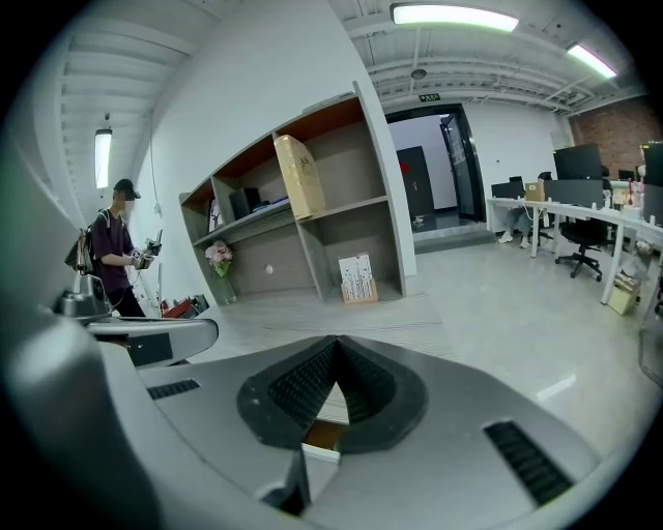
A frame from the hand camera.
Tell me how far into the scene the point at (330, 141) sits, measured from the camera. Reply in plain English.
In camera coordinates, the point at (330, 141) has a depth of 0.44 m.
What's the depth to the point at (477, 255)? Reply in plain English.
The distance between the lens and the point at (477, 255) is 1.83 m.
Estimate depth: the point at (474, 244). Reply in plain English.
The point at (474, 244) sits 2.19 m from the camera.
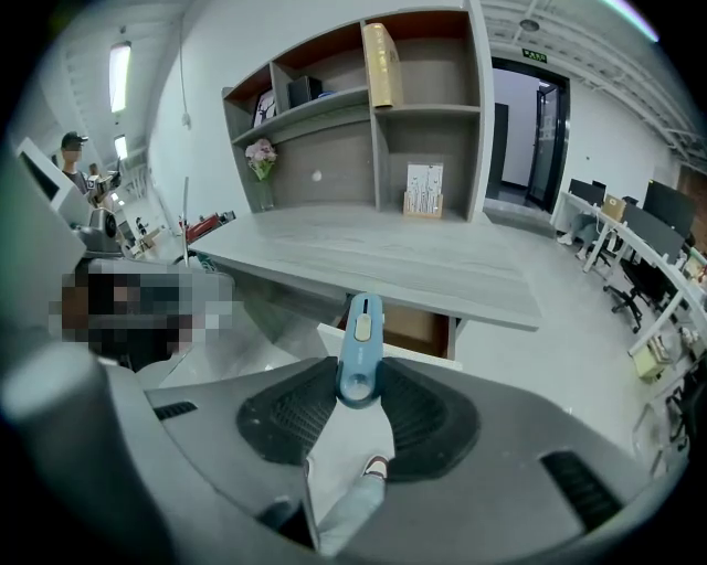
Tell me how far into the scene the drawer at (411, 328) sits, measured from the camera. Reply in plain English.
In camera coordinates, the drawer at (411, 328) has a depth of 0.31 m.
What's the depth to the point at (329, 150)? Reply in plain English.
The distance between the lens and the point at (329, 150) is 0.53 m.
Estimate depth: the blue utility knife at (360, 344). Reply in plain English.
The blue utility knife at (360, 344) sits 0.13 m from the camera.
